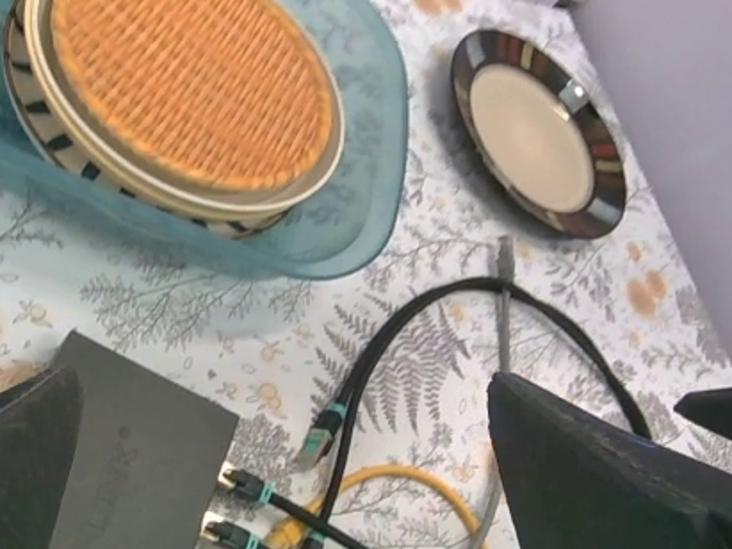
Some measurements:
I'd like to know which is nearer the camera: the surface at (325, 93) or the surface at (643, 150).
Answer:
the surface at (325, 93)
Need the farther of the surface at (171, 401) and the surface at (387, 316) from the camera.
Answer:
the surface at (387, 316)
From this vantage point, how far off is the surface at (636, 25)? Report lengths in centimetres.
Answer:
about 85.2 centimetres
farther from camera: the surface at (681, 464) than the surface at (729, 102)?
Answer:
no
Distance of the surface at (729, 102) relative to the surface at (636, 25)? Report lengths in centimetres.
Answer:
about 14.5 centimetres
